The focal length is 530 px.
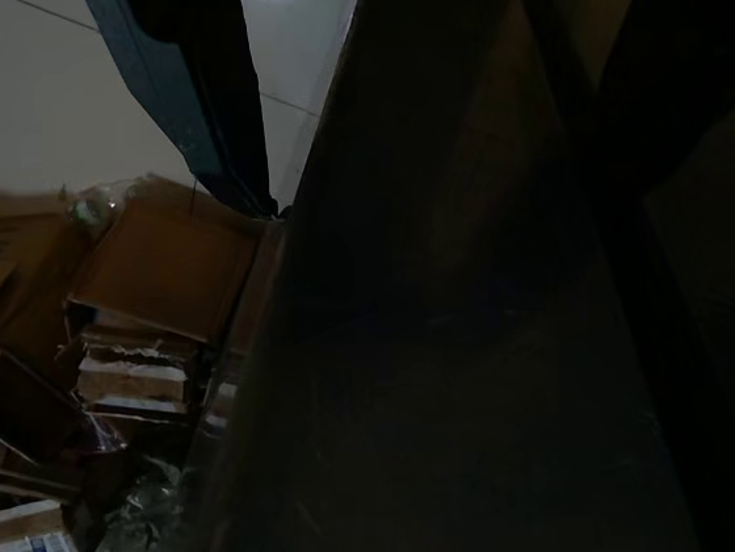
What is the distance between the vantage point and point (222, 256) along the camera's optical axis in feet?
3.02

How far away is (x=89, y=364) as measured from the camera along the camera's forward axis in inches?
33.08

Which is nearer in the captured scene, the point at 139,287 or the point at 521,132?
the point at 521,132

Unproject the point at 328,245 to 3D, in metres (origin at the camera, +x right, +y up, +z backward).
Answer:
(-0.006, 0.005, -0.088)

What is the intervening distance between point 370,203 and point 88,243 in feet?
3.32

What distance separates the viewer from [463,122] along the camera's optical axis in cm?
10.3

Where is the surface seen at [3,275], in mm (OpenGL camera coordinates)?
(-571, 2, -843)

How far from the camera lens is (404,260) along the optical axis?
0.288ft

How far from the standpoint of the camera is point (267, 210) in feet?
0.32

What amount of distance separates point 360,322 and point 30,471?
97.7cm

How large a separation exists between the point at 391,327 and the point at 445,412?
0.01 meters

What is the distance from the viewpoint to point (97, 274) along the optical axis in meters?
0.85

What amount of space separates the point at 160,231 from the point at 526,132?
0.90 meters

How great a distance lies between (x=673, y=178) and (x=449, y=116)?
0.04 metres

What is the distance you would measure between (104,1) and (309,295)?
4.7cm

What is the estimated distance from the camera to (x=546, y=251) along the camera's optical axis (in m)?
0.09

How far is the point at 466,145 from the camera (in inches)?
3.97

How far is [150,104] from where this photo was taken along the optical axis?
0.240 feet

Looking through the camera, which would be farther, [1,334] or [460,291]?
[1,334]

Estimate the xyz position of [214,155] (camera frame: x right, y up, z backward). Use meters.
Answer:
(-0.023, 0.018, -0.081)

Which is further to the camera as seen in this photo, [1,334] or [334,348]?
[1,334]
